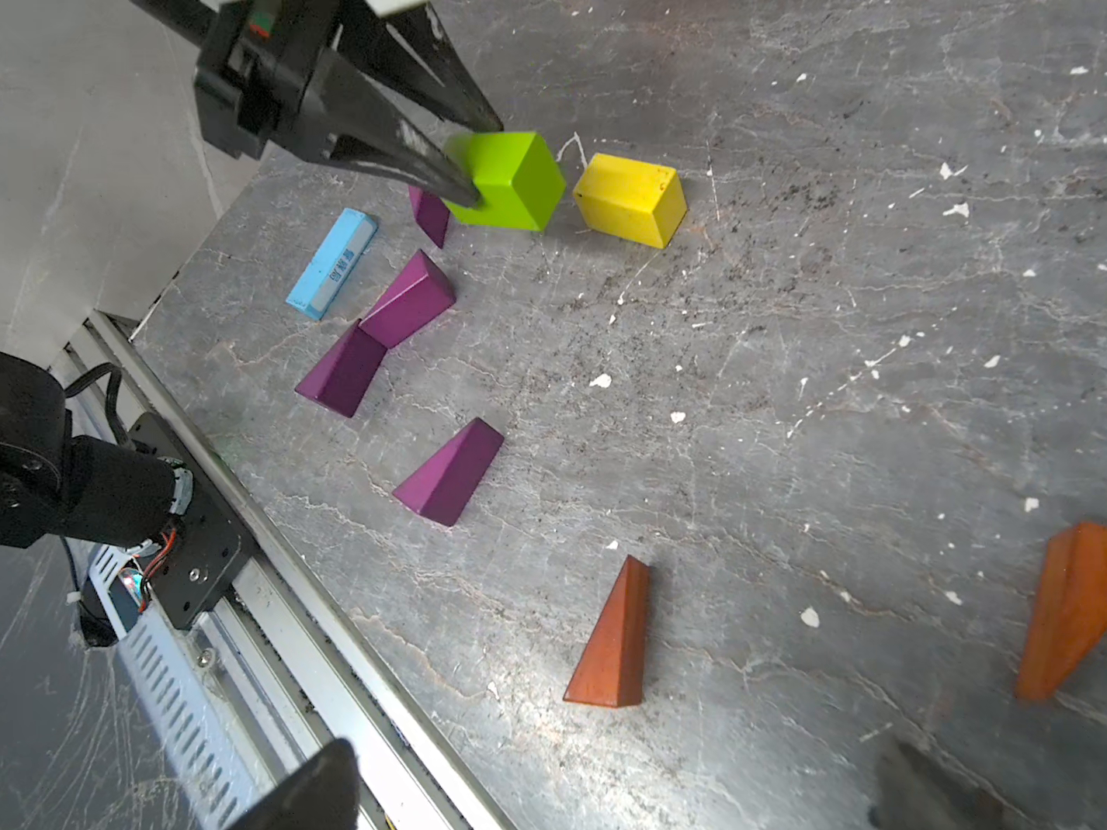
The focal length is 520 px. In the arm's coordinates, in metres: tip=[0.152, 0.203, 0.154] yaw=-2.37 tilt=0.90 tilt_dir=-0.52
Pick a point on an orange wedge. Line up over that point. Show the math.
Orange wedge: pixel (1085, 603)
Going straight down, the gripper lands at: (740, 725)
Offset right in the image ≈ 0.119 m
Offset up in the image ≈ 0.038 m
Image right, in the arm's axes = (cos(yaw), sin(yaw)) = (cos(-2.37), sin(-2.37)) = (-0.717, -0.697)
Image up, in the arm's axes = (-sin(yaw), cos(yaw)) = (0.697, -0.717)
Move = offset right × image right + offset up × image up = 0.119 × (-0.717, -0.697) + 0.038 × (0.697, -0.717) = (-0.059, -0.110) m
New position = tip + move = (0.152, 0.203) + (-0.059, -0.110) = (0.093, 0.093) m
Length of the move = √((-0.059)² + (-0.110)²) = 0.125 m
Lined up to begin with (within 0.02 m)? 0.125 ≥ 0.02, so no
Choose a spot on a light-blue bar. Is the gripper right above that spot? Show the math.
Light-blue bar: pixel (334, 262)
Going straight down, the gripper lands at: (740, 725)
Offset right in the image ≈ -0.283 m
Offset up in the image ≈ 0.297 m
Image right, in the arm's axes = (cos(yaw), sin(yaw)) = (cos(-2.37), sin(-2.37)) = (-0.717, -0.697)
Image up, in the arm's axes = (-sin(yaw), cos(yaw)) = (0.697, -0.717)
Move = offset right × image right + offset up × image up = -0.283 × (-0.717, -0.697) + 0.297 × (0.697, -0.717) = (0.410, -0.016) m
New position = tip + move = (0.152, 0.203) + (0.410, -0.016) = (0.562, 0.187) m
Length of the move = √(0.410² + (-0.016)²) = 0.410 m
Lined up (within 0.02 m)? 0.410 ≥ 0.02, so no
